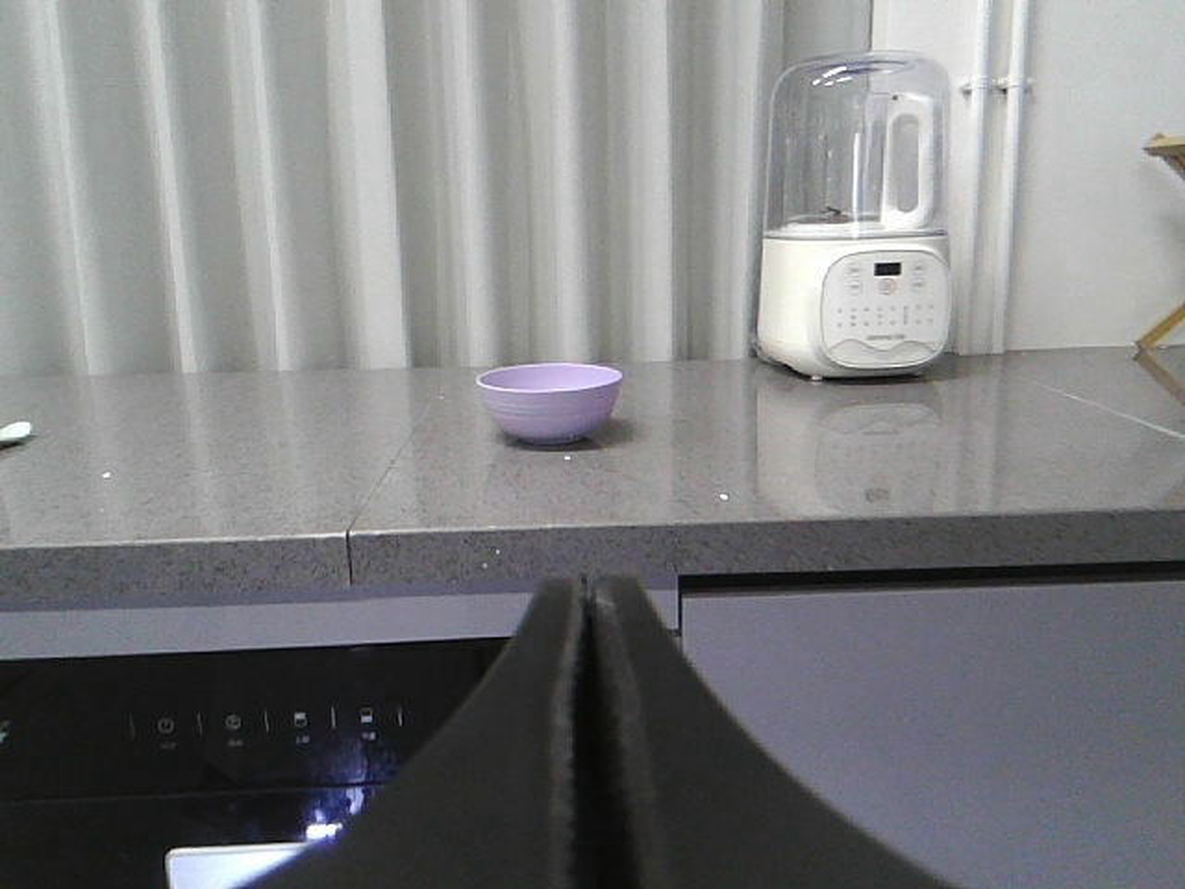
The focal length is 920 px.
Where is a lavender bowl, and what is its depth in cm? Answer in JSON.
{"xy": [541, 402], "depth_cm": 77.6}
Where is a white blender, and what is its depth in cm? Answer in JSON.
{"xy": [854, 304], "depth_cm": 102.1}
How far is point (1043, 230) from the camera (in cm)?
122.1
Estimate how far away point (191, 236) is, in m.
1.197
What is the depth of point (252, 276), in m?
1.241
